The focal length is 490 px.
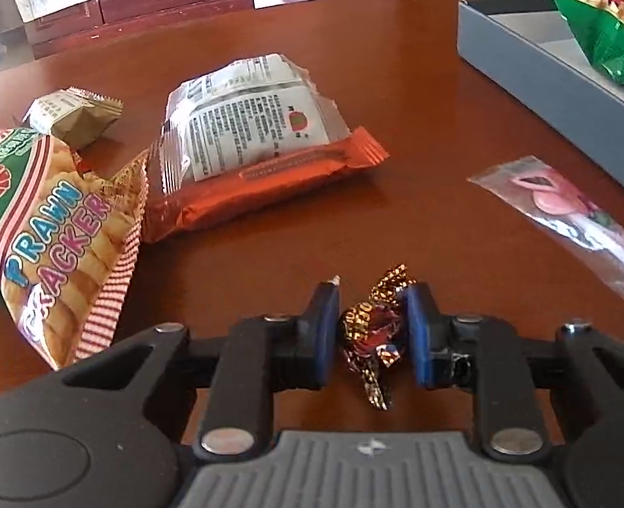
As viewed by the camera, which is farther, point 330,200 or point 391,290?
point 330,200

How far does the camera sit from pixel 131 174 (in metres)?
0.200

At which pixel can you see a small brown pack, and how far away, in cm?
[73, 115], 26.0 cm

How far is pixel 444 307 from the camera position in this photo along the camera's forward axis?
0.579 feet

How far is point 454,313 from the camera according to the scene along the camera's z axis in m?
0.174

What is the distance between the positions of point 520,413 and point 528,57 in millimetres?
237

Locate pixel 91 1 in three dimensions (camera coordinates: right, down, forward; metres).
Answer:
(-0.842, -0.875, 1.502)

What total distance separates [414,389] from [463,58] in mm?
255

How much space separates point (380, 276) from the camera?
19.0 centimetres

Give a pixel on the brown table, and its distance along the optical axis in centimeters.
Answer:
[388,59], 32.4 centimeters

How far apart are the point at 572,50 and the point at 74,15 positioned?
1.776m

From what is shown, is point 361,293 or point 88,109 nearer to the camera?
point 361,293

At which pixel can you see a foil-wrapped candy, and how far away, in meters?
[375, 334], 0.153 meters

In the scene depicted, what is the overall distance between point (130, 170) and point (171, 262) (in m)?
0.043

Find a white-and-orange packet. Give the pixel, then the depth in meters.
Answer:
(257, 151), 0.230 meters

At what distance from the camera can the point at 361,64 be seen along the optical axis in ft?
1.049

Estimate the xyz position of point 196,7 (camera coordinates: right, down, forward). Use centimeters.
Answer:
(-45.5, -89.1, 163.2)

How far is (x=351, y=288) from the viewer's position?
188 millimetres

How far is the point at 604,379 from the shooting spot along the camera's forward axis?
2.97 inches

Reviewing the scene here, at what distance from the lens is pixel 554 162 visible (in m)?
0.227

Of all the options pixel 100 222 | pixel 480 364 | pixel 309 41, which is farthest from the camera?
pixel 309 41

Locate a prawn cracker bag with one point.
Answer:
(14, 229)
